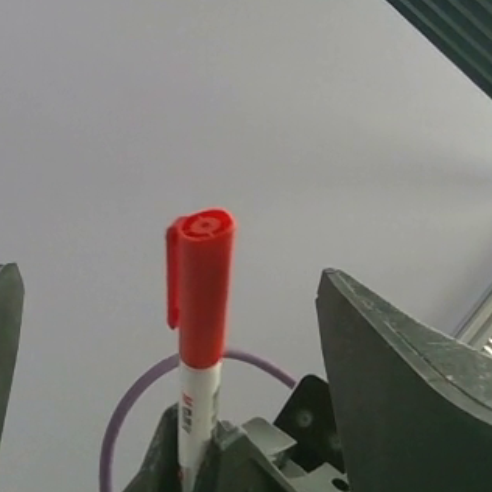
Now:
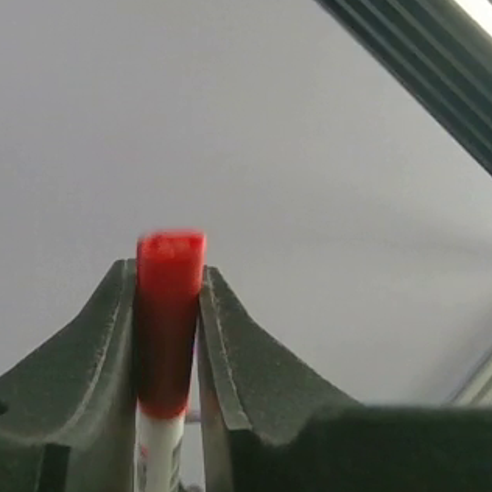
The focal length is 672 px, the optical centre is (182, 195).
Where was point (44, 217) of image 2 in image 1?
[62, 173]
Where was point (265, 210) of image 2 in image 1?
[277, 153]
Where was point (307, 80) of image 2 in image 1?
[313, 19]
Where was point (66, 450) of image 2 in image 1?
on the gripper
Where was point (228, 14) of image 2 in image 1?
out of view
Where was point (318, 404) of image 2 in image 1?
on the gripper
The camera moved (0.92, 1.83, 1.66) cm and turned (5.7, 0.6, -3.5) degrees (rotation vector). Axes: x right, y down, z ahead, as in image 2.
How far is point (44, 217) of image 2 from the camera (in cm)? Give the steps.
In image 1: (62, 173)
Lens distortion: small
Without the rotation = (62, 173) rotated by (-5.7, -0.6, 3.5) degrees = (54, 232)
Parallax in y = 232 - 217 = 15 px
Pixels from centre = 232 - 195 = 37 px
Depth = (focal length · move down - pixels from centre · move ahead) / parallax = (672 · 1.83 - 37 · 1.66) / 15 = (1229.76 - 61.42) / 15 = 1168.34 / 15 = 77.9 cm
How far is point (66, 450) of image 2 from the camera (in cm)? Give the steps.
In image 1: it moves with the camera, so can't triangulate
Depth by eye ≈ 4.8 cm
